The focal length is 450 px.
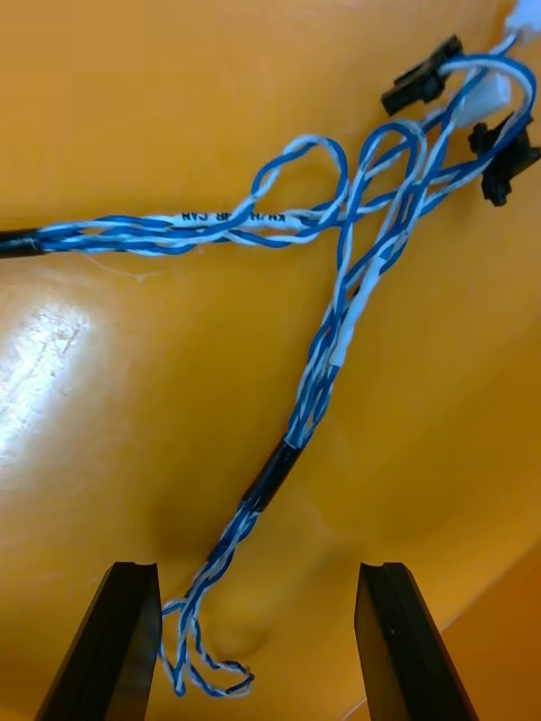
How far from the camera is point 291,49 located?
7.6 cm

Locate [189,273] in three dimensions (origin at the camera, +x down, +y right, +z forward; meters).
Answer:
(-0.017, -0.014, 0.089)

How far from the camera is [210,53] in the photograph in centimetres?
7.6

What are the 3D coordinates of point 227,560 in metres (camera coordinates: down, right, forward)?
(0.050, -0.008, 0.110)

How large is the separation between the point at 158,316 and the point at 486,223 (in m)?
0.068

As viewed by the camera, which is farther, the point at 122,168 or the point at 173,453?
the point at 173,453

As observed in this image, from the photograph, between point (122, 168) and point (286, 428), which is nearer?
point (122, 168)

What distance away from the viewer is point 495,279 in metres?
0.092

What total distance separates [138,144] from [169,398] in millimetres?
51

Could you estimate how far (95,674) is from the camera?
0.253ft

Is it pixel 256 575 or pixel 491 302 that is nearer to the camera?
pixel 491 302

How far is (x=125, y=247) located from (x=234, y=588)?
0.303 ft

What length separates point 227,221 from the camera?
77 mm

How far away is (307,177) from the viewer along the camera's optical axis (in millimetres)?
82

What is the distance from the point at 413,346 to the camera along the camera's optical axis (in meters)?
0.096

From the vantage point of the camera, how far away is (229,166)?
82 mm

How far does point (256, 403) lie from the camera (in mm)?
100

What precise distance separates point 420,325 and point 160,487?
0.070 m

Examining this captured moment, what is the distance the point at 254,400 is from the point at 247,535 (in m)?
0.038

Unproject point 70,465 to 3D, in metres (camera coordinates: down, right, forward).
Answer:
(0.025, -0.044, 0.103)

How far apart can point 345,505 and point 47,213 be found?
9.3cm
